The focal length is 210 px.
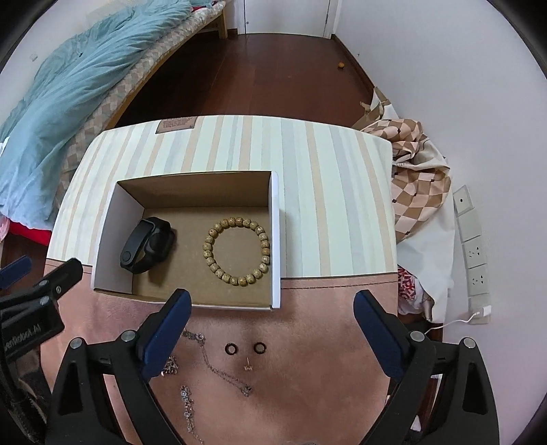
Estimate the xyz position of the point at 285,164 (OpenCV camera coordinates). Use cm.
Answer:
(1.9, -9.1, 27.4)

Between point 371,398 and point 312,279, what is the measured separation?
0.575ft

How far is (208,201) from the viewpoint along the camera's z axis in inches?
9.27

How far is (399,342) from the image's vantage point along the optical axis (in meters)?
0.063

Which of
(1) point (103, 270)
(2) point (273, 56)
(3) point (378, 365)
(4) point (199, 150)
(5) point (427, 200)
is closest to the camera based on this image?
(1) point (103, 270)

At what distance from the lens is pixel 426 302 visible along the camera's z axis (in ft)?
1.511

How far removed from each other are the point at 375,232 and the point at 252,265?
6.26 inches

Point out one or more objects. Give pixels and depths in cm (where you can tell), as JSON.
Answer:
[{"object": "crystal chain", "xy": [187, 407]}, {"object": "striped cloth", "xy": [324, 192], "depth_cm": 26.2}, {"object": "wooden bead bracelet", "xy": [237, 252]}, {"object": "black smart band", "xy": [146, 245]}, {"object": "thin necklace", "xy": [245, 390]}, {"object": "open cardboard box", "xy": [276, 240], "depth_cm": 16.4}]

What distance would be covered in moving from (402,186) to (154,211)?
0.663 metres

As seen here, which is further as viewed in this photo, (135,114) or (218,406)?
(135,114)

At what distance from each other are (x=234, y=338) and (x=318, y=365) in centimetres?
9.7

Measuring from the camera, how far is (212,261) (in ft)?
0.726

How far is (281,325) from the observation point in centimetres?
20.8

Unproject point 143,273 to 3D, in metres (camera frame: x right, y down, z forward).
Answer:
(-0.155, 0.050, 0.219)

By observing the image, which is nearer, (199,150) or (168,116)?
(199,150)

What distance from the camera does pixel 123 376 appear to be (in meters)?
0.043

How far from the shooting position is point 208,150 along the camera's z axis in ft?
0.921

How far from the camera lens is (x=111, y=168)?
27.2cm
